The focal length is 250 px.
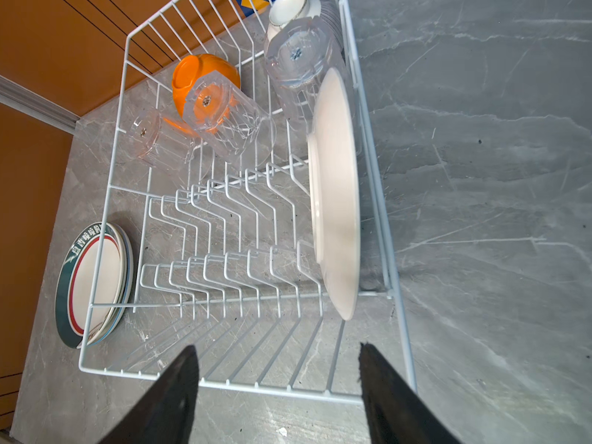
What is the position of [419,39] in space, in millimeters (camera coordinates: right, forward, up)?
(145, 301, 203)

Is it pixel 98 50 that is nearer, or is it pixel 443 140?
pixel 443 140

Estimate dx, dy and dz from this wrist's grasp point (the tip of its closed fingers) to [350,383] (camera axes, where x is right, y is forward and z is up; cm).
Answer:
(6.2, 16.3, -10.3)

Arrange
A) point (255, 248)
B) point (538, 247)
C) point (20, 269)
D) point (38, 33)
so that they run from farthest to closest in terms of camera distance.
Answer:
point (20, 269) → point (38, 33) → point (255, 248) → point (538, 247)

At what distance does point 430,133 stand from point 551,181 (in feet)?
0.34

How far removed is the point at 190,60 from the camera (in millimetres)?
347

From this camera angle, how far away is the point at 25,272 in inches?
22.37

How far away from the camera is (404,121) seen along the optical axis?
0.949ft

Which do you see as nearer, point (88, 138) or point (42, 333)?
point (42, 333)

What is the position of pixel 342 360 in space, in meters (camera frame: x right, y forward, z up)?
(0.047, 0.266, -0.134)

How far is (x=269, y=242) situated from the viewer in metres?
0.33

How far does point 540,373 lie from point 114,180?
0.69m

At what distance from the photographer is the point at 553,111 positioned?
238 mm

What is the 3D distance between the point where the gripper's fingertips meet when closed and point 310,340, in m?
0.20

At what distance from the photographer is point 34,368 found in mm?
495

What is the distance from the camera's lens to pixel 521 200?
9.23 inches

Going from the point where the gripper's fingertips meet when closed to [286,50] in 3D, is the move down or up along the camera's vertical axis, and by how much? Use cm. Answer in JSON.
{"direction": "up", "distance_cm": 20.0}

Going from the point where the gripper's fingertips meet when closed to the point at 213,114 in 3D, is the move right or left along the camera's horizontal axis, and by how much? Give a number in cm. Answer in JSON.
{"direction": "left", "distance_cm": 8.1}

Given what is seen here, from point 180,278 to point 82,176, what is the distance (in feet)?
1.45

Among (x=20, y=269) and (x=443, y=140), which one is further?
(x=20, y=269)

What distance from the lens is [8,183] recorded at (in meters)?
0.56

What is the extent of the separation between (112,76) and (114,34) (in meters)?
0.12

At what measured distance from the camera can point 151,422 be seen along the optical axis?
6.1 centimetres

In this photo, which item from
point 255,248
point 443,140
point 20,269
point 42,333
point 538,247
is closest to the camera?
point 538,247

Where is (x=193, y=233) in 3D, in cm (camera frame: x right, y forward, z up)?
(-16.5, 38.7, -1.7)

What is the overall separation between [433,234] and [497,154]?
0.296 ft

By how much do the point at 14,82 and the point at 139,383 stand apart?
75.0 cm
